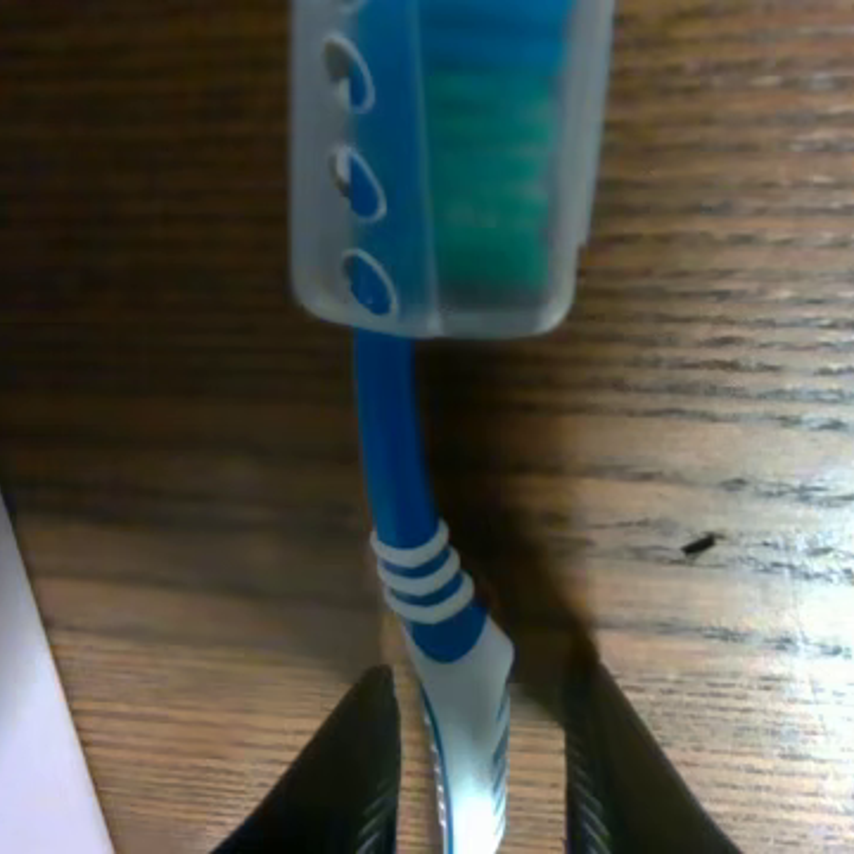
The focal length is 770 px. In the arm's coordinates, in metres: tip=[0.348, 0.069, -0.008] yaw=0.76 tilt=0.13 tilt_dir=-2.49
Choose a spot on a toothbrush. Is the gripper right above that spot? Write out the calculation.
Toothbrush: pixel (449, 86)
Spot straight below the gripper: (463, 706)
Offset right in the image ~ -0.001 m
Offset up in the image ~ 0.070 m
Image right, in the arm's axes = (cos(yaw), sin(yaw)) = (cos(0.76), sin(0.76)) = (0.725, 0.689)
Image up, in the arm's axes = (-sin(yaw), cos(yaw)) = (-0.689, 0.725)
Move = offset right * image right + offset up * image up = -0.001 * (0.725, 0.689) + 0.070 * (-0.689, 0.725) = (-0.049, 0.050) m
New position = tip + move = (0.348, 0.069) + (-0.049, 0.050) = (0.299, 0.119) m
Length of the move = sqrt((-0.049)**2 + 0.050**2) = 0.070 m
Lined up (within 0.02 m)? 0.070 >= 0.02, so no
